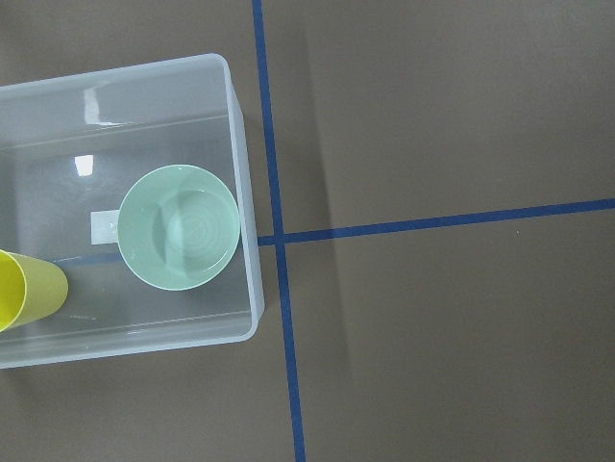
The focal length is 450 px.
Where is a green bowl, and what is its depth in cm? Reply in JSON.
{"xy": [178, 220], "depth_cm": 47.5}
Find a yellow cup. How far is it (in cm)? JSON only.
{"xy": [33, 284], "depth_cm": 40.8}
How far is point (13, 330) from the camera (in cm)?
47.4
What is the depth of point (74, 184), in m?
0.484
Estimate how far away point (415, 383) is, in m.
0.444
